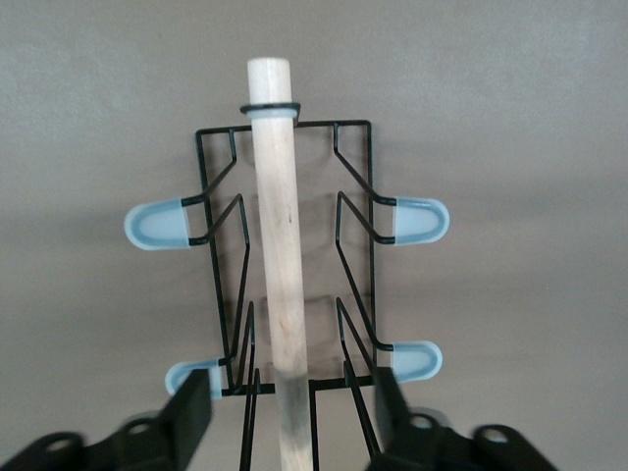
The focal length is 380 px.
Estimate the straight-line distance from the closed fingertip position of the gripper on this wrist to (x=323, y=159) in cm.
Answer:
17.9

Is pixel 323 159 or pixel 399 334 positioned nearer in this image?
pixel 323 159

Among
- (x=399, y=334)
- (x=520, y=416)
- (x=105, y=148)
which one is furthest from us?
(x=520, y=416)

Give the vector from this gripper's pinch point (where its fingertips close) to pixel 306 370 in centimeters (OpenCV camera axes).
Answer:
(0.6, -0.9, -0.8)

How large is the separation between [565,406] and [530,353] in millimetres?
75

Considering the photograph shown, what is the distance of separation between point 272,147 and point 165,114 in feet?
0.64

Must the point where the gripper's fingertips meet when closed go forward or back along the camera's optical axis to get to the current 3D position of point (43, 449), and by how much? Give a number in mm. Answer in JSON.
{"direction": "back", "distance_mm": 64}

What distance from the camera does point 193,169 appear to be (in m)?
0.29

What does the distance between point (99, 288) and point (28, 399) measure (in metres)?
0.13

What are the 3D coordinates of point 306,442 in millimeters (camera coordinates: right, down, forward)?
(-5, 89, 166)

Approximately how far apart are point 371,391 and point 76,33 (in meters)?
0.37

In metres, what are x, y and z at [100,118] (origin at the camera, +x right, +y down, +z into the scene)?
(-0.159, -0.089, 0.276)

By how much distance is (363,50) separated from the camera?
27.3 cm

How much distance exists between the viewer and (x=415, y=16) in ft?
0.88

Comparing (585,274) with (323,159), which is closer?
(323,159)

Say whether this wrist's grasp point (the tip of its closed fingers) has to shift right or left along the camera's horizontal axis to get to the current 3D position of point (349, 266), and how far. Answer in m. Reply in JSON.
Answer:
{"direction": "right", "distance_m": 0.038}

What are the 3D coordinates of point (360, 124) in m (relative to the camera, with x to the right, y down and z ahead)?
(0.033, -0.087, 0.285)

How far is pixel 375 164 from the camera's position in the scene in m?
0.29

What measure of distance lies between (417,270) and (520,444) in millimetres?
225

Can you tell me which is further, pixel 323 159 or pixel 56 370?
pixel 56 370

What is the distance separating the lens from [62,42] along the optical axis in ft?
0.86

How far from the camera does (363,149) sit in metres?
0.29

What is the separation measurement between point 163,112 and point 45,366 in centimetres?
24.3

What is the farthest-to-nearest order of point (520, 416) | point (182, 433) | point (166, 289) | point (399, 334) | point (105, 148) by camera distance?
point (520, 416), point (399, 334), point (166, 289), point (105, 148), point (182, 433)

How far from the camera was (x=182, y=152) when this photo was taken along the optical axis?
0.938 feet

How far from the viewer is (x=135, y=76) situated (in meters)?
0.27

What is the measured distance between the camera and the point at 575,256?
0.32 meters
